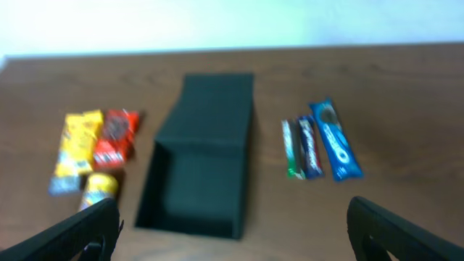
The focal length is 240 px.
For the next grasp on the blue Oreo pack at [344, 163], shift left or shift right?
right
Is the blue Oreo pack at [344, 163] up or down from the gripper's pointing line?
down
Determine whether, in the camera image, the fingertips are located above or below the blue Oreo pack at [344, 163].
below
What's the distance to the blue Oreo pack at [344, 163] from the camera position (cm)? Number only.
46.7
